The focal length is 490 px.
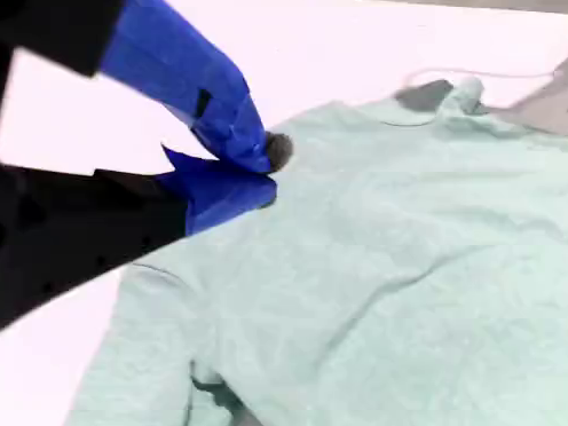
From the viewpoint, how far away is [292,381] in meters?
0.188

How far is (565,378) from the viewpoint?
0.544ft

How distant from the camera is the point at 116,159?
0.328m

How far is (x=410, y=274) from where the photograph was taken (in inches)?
8.19

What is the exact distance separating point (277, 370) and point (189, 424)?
37 millimetres

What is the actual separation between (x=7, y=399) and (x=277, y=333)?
11.1 centimetres

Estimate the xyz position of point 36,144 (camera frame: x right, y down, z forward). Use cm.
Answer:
(-17.2, -5.3, 35.9)

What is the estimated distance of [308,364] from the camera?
191mm

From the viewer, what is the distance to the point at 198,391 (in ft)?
0.640

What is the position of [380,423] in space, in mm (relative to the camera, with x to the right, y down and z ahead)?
(33, 78, 169)

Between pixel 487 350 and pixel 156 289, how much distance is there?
0.473 ft

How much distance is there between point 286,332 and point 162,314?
5.9 cm

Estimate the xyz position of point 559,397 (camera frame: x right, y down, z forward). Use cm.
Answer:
(9.0, 6.6, 16.2)

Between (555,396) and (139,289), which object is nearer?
(555,396)

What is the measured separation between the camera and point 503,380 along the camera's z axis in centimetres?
16.9

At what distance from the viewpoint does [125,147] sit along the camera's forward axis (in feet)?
1.106

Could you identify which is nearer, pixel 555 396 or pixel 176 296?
pixel 555 396

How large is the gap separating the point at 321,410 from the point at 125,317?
10.0cm

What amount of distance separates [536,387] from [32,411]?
0.613 ft

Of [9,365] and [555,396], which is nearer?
[555,396]

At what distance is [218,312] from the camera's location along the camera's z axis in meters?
0.218
